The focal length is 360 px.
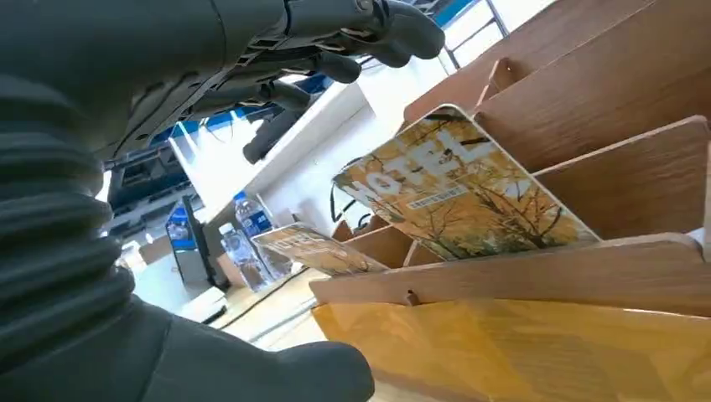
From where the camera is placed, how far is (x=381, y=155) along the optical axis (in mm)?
91

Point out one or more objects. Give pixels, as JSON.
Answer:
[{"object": "hotel card", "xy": [457, 197]}]

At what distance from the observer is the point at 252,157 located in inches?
28.75

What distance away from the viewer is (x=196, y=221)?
1.18 m

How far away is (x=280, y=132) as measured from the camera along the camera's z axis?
0.70 meters
